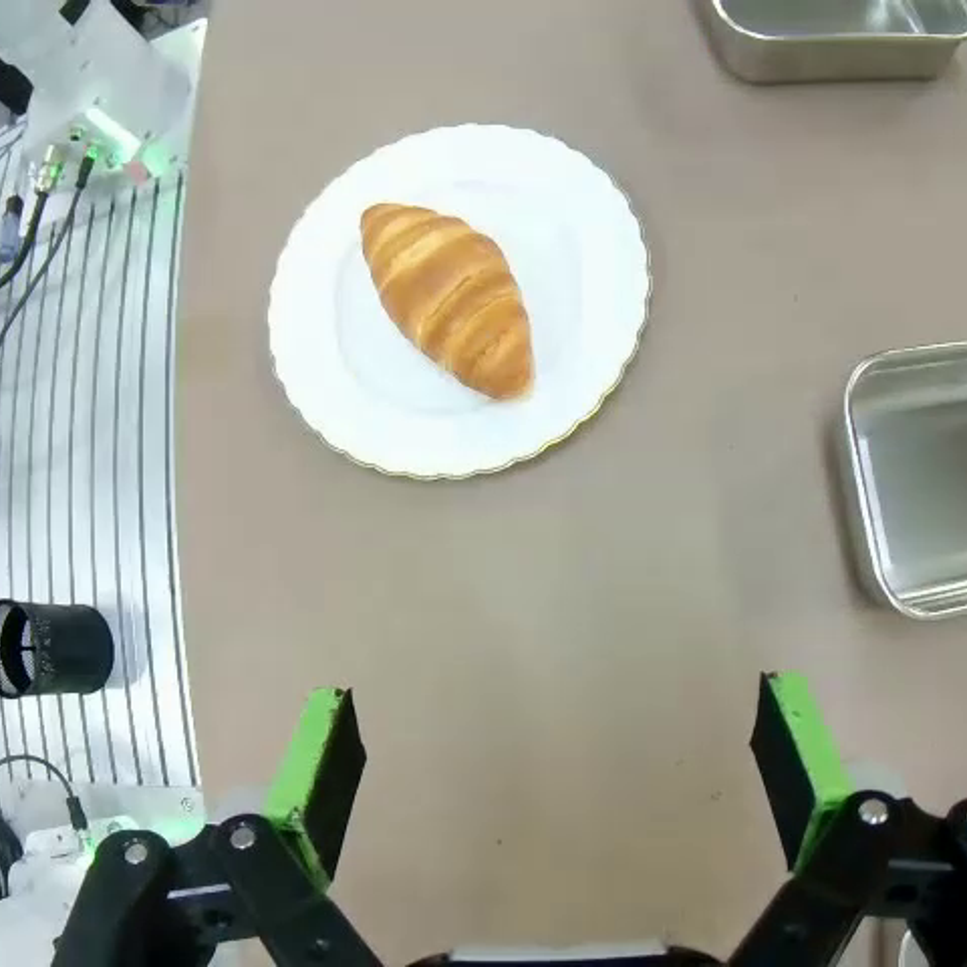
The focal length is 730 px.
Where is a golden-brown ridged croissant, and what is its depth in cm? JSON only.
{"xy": [444, 281], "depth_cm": 36.4}
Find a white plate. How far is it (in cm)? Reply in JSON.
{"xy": [363, 387], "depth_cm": 39.8}
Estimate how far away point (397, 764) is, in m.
0.37
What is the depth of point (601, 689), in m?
0.36
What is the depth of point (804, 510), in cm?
36.1
